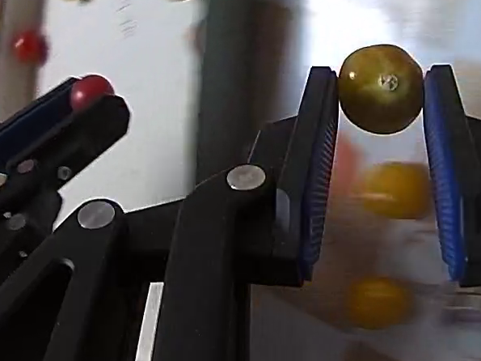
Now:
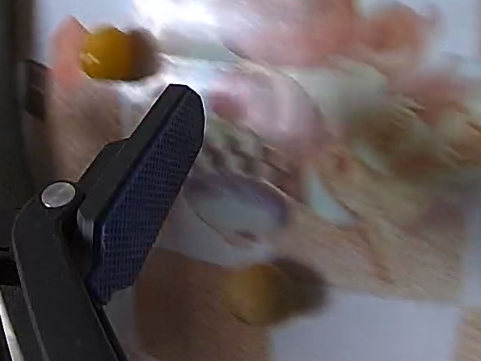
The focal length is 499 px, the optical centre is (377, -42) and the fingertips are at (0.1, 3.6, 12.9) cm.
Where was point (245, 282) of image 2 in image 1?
out of view
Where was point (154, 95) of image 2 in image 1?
[439, 234]
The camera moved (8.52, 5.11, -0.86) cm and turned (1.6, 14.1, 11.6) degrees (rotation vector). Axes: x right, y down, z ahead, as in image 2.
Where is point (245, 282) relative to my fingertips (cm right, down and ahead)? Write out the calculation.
Match in image 1: out of view, so can't triangulate
Depth by eye ~ 12.9 cm
Right of the camera ~ -4.2 cm
Down from the camera ~ 10.2 cm
Offset = (right, down, depth) - fingertips = (-4.2, 10.2, 12.9) - (0.1, 3.6, 12.9) = (-4.3, 6.6, 0.0) cm
Between the fingers? no
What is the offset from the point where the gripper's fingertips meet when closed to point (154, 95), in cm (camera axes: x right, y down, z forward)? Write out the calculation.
Match in image 1: (439, 234)
Lens distortion: too large to triangulate
Depth by eye ~ 17.0 cm
Right of the camera ~ -8.4 cm
Down from the camera ~ 5.2 cm
Offset = (right, down, depth) - fingertips = (-8.4, 5.2, 17.0) - (0.1, 3.6, 12.9) = (-8.5, 1.6, 4.1) cm
Between the fingers? no
